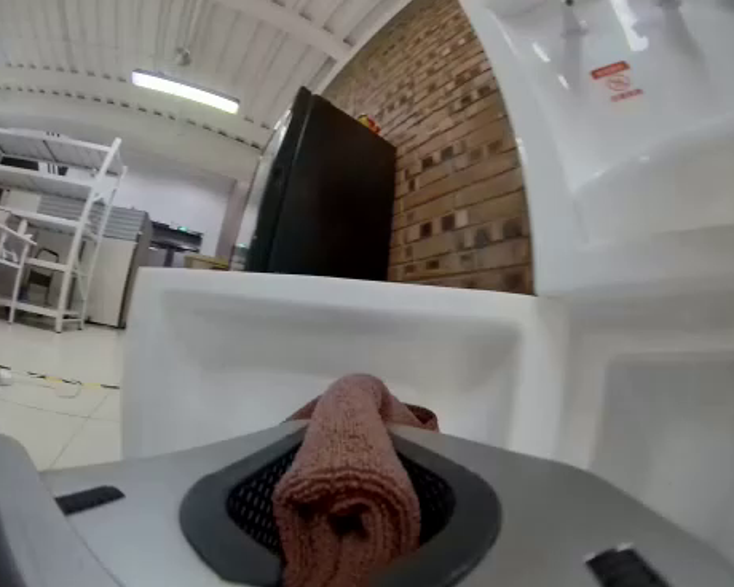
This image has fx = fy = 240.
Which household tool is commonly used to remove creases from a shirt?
A clothes iron
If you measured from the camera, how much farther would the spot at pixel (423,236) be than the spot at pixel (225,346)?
Approximately 53.1cm
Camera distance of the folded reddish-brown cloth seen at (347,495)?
Approximately 4.8cm
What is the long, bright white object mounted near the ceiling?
It is a ceiling light fixture.
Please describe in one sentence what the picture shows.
A wrist or gripper camera view shows a rolled reddish-brown cloth at a grey gripper in front of a white, refrigerator-like interior, with a tall black cabinet, a brick-patterned wall and white shelving in the background.
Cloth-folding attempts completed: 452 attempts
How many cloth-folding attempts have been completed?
452 attempts
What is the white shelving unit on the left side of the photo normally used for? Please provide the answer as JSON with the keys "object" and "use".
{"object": "shelving unit", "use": "storing and organising items"}
